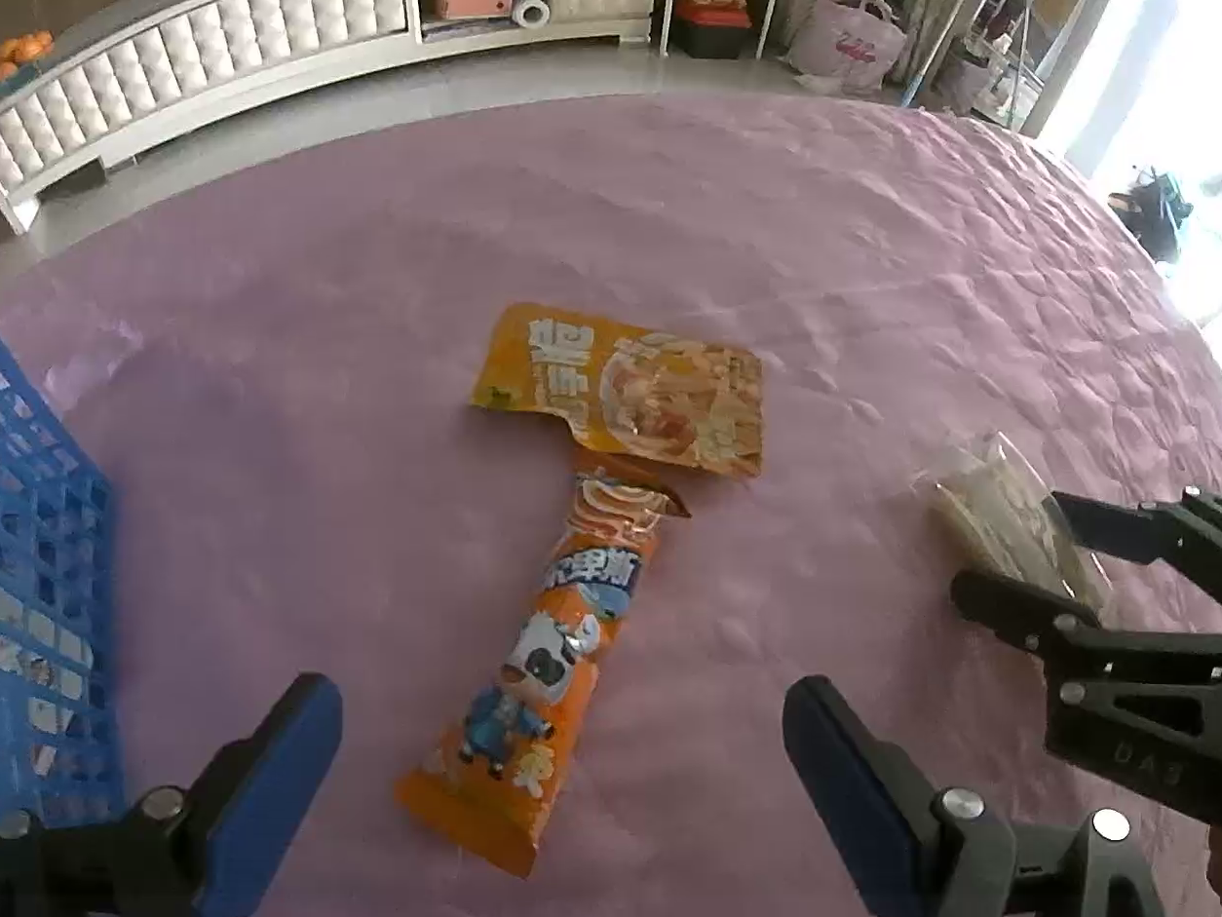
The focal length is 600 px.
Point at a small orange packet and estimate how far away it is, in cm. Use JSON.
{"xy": [660, 396], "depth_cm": 18.6}
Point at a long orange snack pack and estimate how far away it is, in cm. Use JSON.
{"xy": [487, 787], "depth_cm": 12.3}
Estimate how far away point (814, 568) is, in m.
0.168
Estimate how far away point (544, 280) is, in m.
0.213
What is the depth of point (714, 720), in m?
0.149
